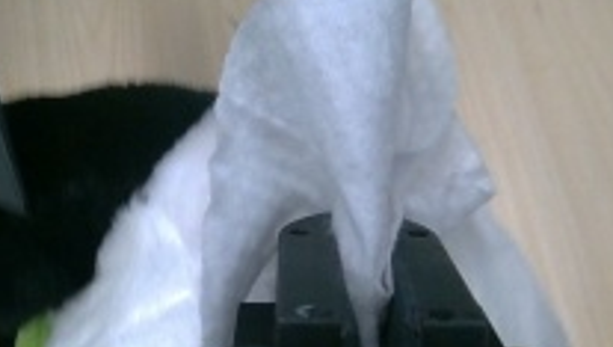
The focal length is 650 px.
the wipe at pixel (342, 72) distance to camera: 11.0 cm
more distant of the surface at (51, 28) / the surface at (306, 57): the surface at (51, 28)
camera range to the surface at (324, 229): 10.6 cm
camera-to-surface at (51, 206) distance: 14.6 cm
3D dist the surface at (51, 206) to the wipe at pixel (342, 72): 7.8 cm
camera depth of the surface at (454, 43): 39.9 cm
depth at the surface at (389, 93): 10.6 cm
